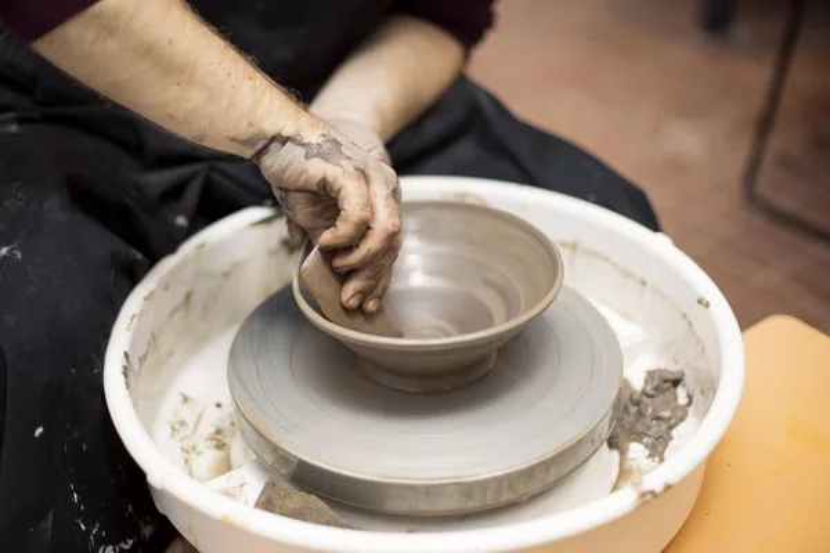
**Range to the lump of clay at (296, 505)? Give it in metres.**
Around 0.918 metres.

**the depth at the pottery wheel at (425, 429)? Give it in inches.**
Around 38.3 inches.

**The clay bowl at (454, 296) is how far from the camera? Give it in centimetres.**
Around 111.2 centimetres.

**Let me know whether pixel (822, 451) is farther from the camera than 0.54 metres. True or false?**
True.

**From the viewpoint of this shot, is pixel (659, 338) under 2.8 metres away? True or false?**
True.

